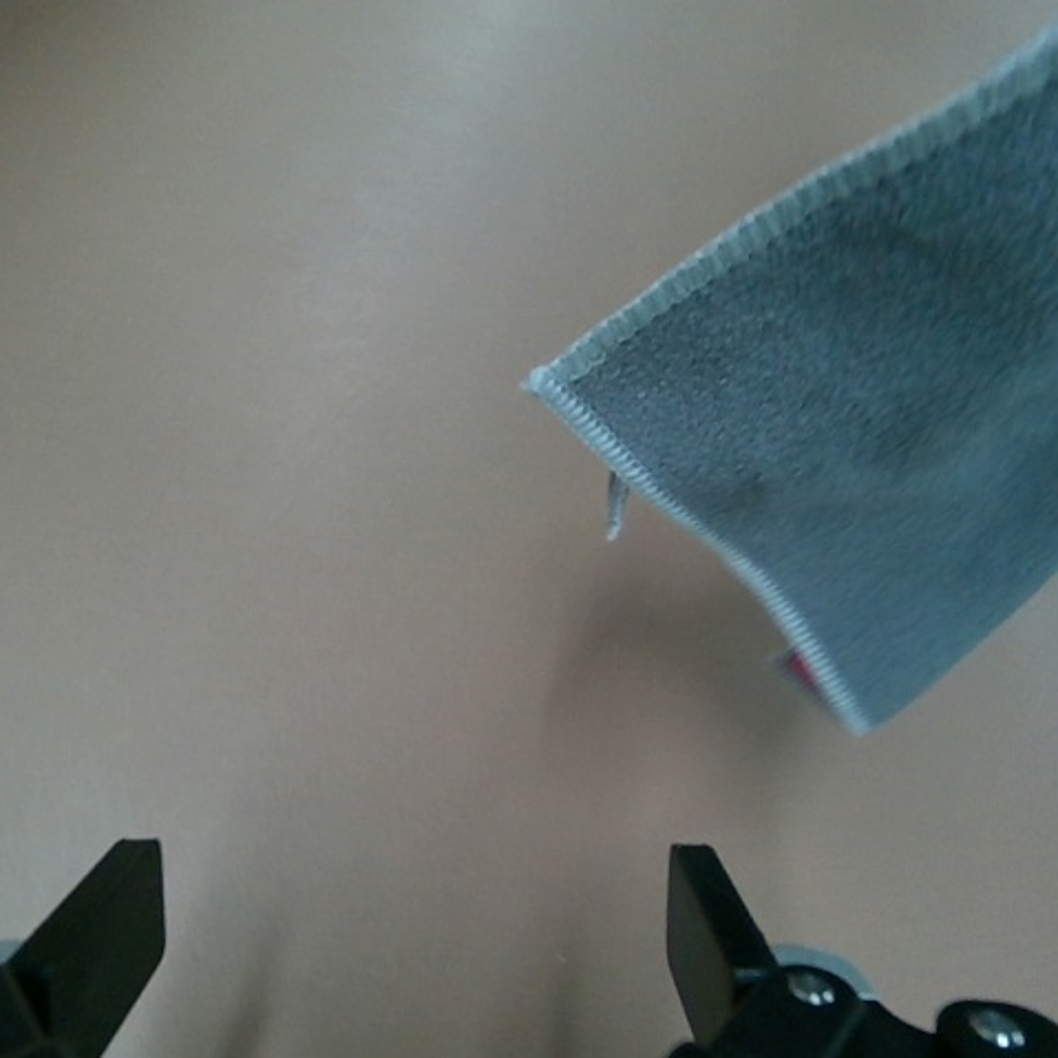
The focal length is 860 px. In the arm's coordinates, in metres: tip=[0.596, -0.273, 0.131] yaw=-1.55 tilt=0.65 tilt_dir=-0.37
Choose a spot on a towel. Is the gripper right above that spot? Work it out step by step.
Towel: at (895, 396)
Going straight down, the gripper lands at: (335, 924)
Gap right in the image: about 0.112 m
Gap up in the image: about 0.108 m
Image right, in the arm's axes = (cos(yaw), sin(yaw)) = (cos(-1.55), sin(-1.55)) = (0.021, -1.000)
Image up, in the arm's axes = (-sin(yaw), cos(yaw)) = (1.000, 0.021)
Move = gap right * image right + gap up * image up = 0.112 * (0.021, -1.000) + 0.108 * (1.000, 0.021) = (0.110, -0.110) m
New position = tip + move = (0.596, -0.273) + (0.110, -0.110) = (0.706, -0.383) m
Distance to move = sqrt(0.110^2 + (-0.110)^2) = 0.156 m
Lined up (within 0.02 m)? 0.156 >= 0.02, so no
